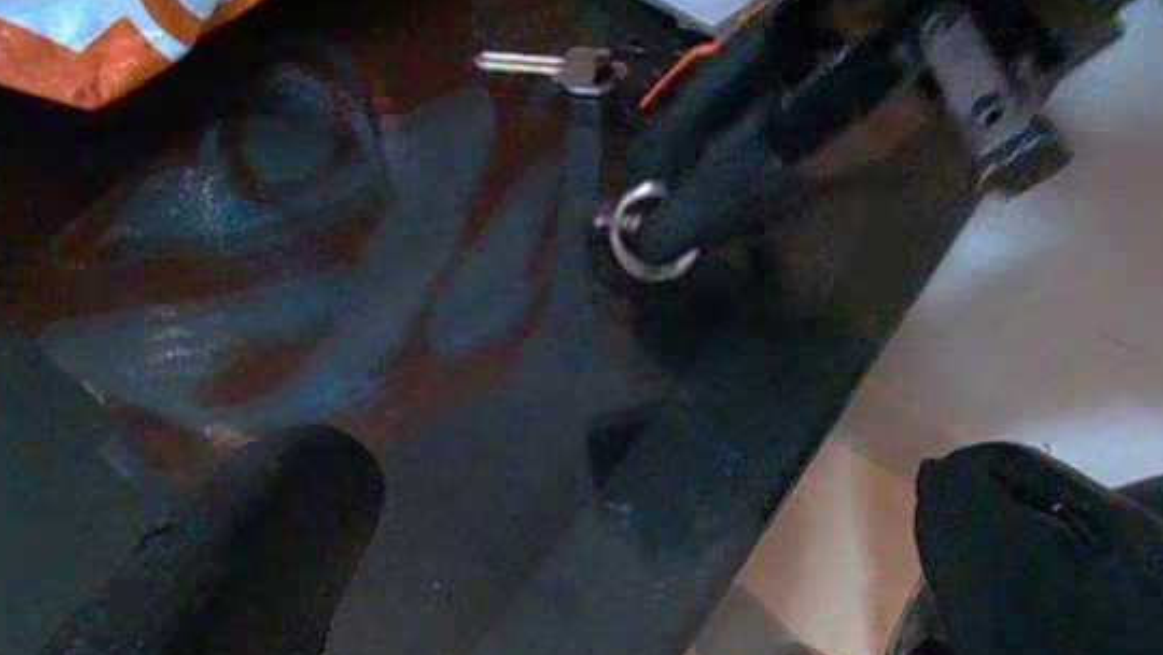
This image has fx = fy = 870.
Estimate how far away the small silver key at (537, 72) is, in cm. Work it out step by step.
Actual span ≈ 4.2 cm
Edge pixels: (489, 72), (625, 72)
Span in the image = 625 - 489 = 136 px
Distance = focal length · actual span / span in the image = 870 · 4.2 / 136 = 26.9 cm
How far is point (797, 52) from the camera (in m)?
0.19
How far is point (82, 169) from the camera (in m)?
0.26
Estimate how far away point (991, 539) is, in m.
0.09
